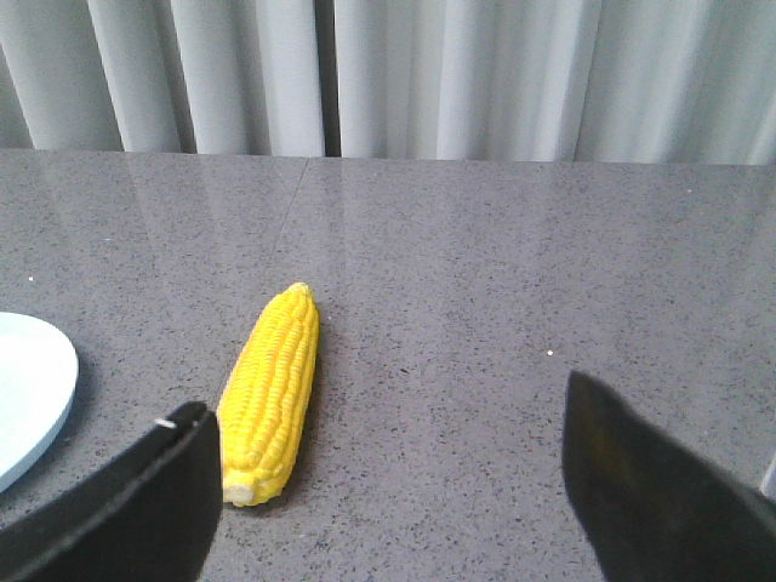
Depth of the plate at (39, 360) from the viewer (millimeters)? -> 409mm
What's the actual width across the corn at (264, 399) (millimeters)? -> 47mm
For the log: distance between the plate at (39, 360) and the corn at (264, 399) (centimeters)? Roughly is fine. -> 19cm
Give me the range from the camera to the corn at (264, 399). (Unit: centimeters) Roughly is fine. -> 33cm
